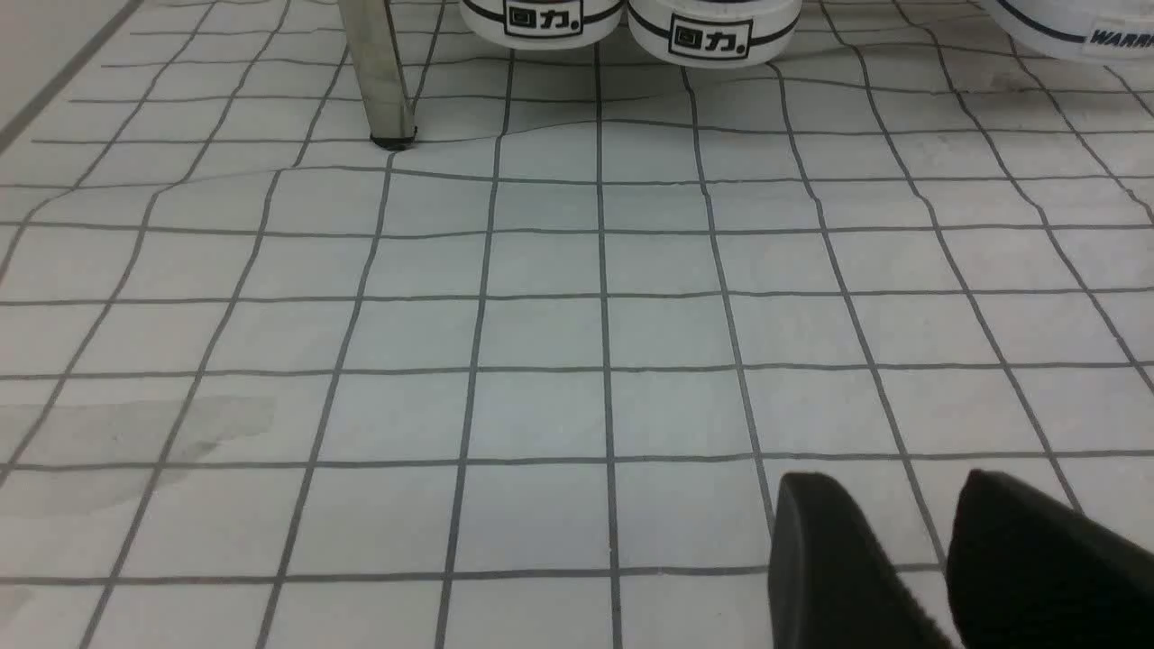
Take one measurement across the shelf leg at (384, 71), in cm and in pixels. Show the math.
True size ≈ 2.1 cm
Endpoints: (357, 78), (402, 67)
Apparent size = √((402 - 357)² + (78 - 67)²) = 46 px
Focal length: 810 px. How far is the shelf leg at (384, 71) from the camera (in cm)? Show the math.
Depth = focal length · true size / apparent size = 810 · 2.1 / 46 = 37.0 cm
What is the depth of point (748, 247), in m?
0.343
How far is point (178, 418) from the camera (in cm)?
27.6
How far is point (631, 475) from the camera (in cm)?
26.0
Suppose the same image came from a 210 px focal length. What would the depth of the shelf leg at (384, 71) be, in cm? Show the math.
Depth = focal length · true size / apparent size = 210 · 2.1 / 46 = 9.6 cm
